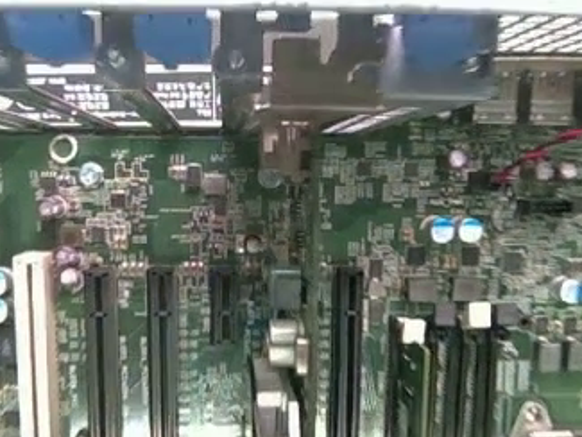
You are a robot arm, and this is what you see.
Prompt: How far does the motherboard at pixel x=226, y=228 sit from the spot at pixel x=128, y=353 (cm)? A rough figure will do.
Response: Roughly 5 cm in a straight line.

Prompt: Depth to the motherboard at pixel x=226, y=228, please. Measure in cm. A rough figure will do.
Response: Approximately 23 cm.

Prompt: The spot at pixel x=353, y=58 is how far from the camera (cm)? A rough figure will do.
Response: It's about 12 cm away.

Prompt: Where along the depth axis is the spot at pixel x=181, y=402, counting from the camera (cm)? A rough figure will do.
Response: About 23 cm.

Prompt: Please report the distance between the lens and the spot at pixel x=224, y=330. Measure in cm. A rough figure will do.
Response: Roughly 23 cm.

Prompt: how far the spot at pixel x=371, y=308 from the spot at pixel x=224, y=330
Measure in cm. A rough figure will do.
Response: Roughly 5 cm in a straight line.

Prompt: What depth would a depth sensor at the camera report for the spot at pixel x=47, y=398 (cm)? A rough figure will do.
Response: Somewhere near 22 cm.

